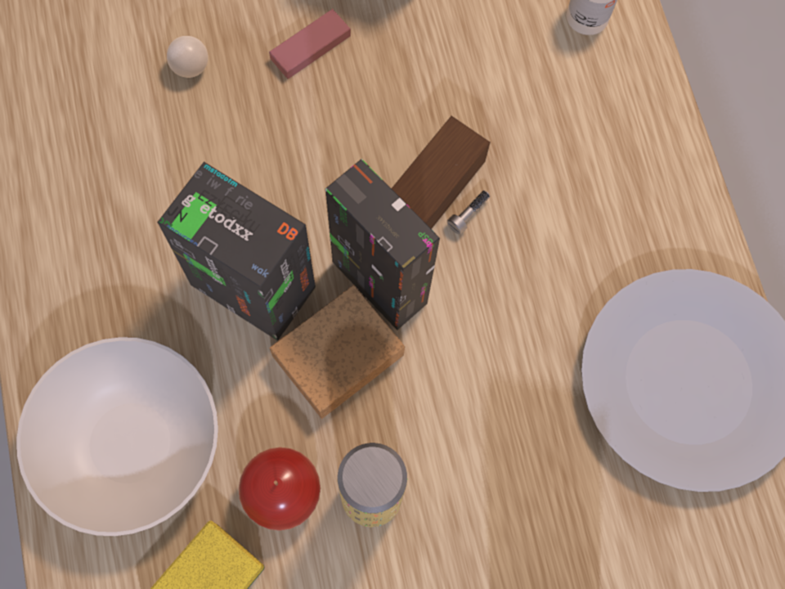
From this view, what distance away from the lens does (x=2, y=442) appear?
1.691 m

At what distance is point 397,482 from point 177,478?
224mm

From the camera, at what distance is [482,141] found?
95.7 centimetres

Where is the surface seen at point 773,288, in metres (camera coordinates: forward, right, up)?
(1.803, 0.670, 0.011)

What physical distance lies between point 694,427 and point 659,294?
124 mm

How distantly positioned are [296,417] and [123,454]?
15.4 cm

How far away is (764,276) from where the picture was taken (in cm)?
180.9

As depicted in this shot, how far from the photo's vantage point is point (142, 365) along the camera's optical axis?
35.68 inches

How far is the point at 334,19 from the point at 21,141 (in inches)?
12.90

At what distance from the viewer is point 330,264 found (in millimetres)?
965

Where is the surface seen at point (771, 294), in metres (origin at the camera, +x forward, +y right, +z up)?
(1.800, 0.664, 0.001)

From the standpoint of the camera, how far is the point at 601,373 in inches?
36.39

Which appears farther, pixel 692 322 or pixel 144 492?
pixel 692 322

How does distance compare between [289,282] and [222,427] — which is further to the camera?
[222,427]

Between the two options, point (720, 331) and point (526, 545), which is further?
point (720, 331)

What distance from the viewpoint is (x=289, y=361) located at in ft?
2.956

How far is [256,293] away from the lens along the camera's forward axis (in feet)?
2.670
